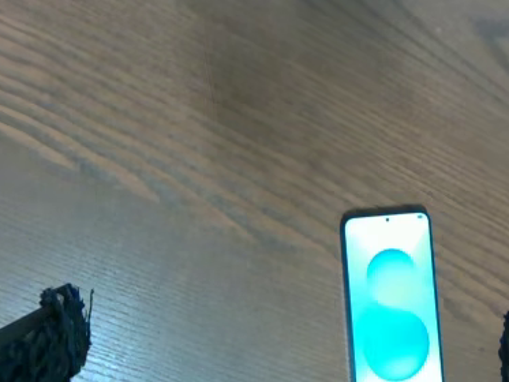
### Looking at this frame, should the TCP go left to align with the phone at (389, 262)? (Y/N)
N

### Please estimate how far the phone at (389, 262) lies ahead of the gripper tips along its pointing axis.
21.3 centimeters

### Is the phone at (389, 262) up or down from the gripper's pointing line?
down

